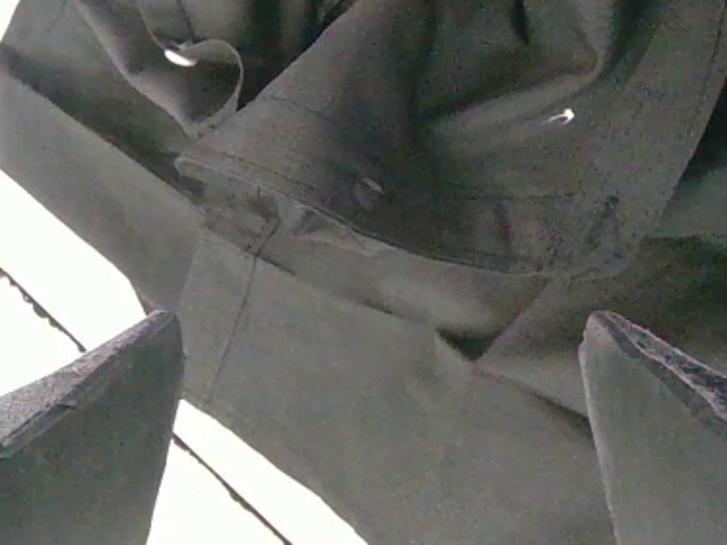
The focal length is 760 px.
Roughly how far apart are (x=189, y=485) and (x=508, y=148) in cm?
21.9

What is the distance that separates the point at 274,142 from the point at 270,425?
0.533 feet

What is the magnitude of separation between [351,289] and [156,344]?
6.59 inches

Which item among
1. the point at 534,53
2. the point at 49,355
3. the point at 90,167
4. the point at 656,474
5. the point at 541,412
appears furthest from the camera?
the point at 49,355

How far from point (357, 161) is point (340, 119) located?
0.50 inches

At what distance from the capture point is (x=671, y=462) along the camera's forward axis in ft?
0.34

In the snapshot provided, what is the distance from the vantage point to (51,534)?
0.09m

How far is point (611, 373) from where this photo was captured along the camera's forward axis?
0.422ft

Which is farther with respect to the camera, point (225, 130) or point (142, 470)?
point (225, 130)

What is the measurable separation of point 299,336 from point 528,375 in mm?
100

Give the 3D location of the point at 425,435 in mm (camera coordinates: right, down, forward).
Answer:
(23, 60, 280)

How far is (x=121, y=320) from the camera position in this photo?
1.213 ft

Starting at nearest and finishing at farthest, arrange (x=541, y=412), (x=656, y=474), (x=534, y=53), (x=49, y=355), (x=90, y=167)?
(x=656, y=474) < (x=534, y=53) < (x=541, y=412) < (x=90, y=167) < (x=49, y=355)

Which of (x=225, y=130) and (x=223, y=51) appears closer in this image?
(x=225, y=130)

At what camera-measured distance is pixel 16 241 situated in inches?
15.81

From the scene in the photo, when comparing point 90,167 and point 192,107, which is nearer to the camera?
point 192,107

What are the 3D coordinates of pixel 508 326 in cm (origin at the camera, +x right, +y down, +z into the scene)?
(4.9, 1.8, 25.6)

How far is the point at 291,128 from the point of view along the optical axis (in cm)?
19.9

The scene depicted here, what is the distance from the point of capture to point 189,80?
257mm

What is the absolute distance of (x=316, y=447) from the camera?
31.6cm

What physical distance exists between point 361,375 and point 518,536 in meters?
0.09

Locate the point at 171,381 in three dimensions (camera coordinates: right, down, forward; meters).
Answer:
(-0.036, 0.020, 0.143)

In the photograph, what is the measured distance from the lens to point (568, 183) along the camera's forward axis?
0.726 feet
